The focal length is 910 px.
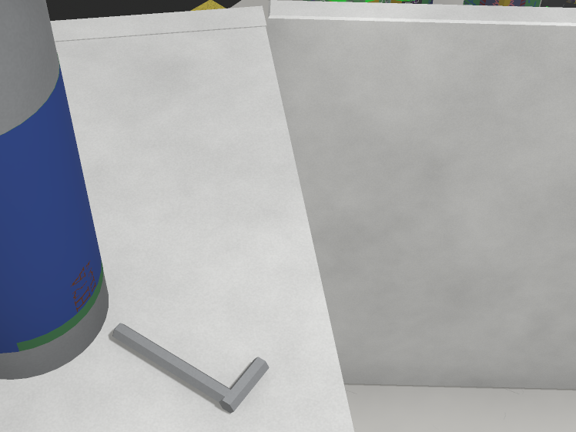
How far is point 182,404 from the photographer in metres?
0.280

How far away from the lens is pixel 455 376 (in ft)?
2.101

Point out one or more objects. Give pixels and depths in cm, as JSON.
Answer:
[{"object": "hex key", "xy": [192, 373], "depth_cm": 28.2}]

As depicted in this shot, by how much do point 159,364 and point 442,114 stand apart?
0.232 metres

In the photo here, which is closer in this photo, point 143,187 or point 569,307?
point 143,187

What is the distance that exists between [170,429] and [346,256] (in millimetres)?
281

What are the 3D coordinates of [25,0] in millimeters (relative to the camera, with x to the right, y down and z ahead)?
(-62, -50, 212)

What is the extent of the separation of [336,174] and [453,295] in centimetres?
13.2

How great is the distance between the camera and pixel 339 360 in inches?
24.74

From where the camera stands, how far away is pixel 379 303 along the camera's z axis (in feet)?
1.898

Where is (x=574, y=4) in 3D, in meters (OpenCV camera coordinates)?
(0.236, -0.175, 0.749)

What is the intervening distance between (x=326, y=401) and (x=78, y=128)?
157 millimetres

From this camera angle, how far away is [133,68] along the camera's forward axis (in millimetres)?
390

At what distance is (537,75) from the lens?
1.443 feet

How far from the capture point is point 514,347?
2.011 ft

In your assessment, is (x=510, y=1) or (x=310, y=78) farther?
(x=510, y=1)

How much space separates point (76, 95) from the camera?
37.7 centimetres
